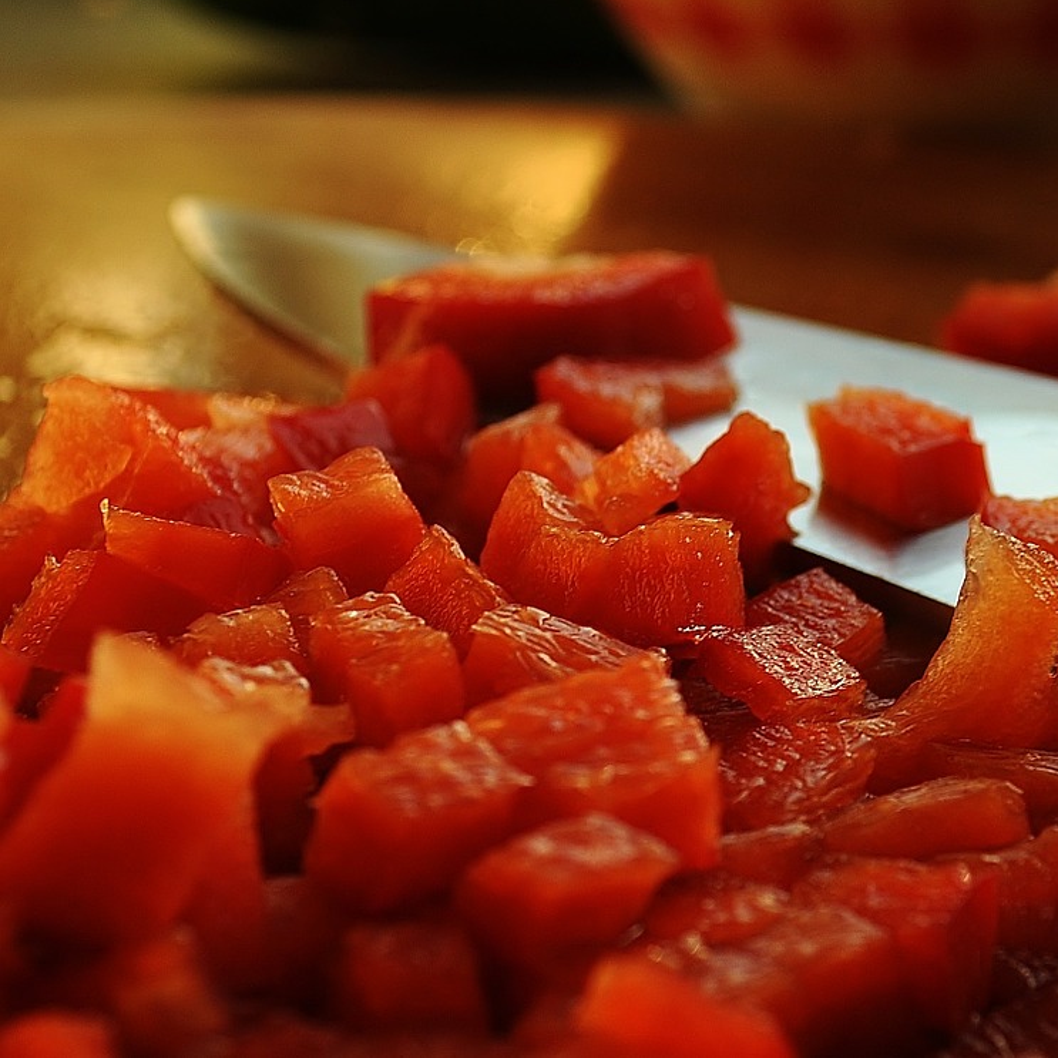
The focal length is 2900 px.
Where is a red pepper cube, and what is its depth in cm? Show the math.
Pixel: (548, 313)
Edge pixels: (366, 323), (724, 306)
Span in the image = √((724 − 366)² + (323 − 306)²) = 358 px
Actual span ≈ 3.0 cm
Depth = focal length × actual span / span in the image = 2900 × 3.0 / 358 = 24.3 cm
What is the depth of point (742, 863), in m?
0.18
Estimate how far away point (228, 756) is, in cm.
16.9
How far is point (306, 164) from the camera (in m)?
0.32
